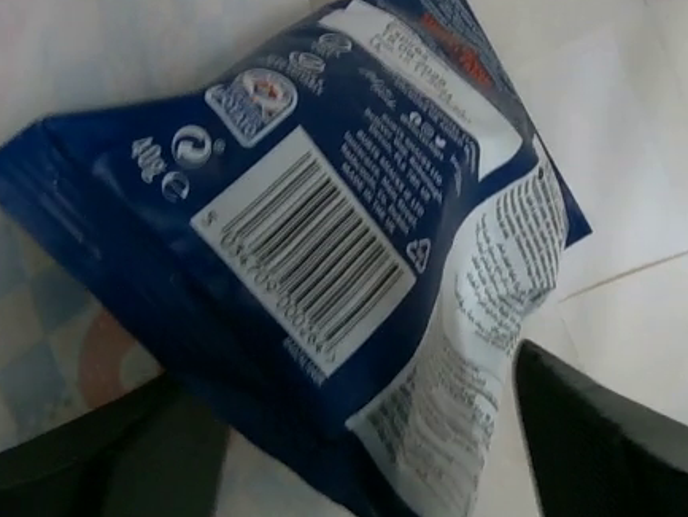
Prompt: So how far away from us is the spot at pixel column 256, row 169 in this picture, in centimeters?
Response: The spot at pixel column 256, row 169 lies at roughly 11 centimeters from the camera.

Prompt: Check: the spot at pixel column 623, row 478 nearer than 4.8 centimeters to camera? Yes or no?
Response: No.

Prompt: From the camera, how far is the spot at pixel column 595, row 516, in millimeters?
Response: Looking through the camera, the spot at pixel column 595, row 516 is about 91 millimeters away.

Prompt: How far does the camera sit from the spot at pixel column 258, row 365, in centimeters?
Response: The spot at pixel column 258, row 365 is at a depth of 12 centimeters.

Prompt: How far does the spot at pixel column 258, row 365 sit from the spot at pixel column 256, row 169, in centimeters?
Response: The spot at pixel column 256, row 169 and the spot at pixel column 258, row 365 sit about 4 centimeters from each other.

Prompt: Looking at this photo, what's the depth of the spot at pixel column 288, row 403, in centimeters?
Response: From the viewpoint of this photo, the spot at pixel column 288, row 403 is 12 centimeters away.

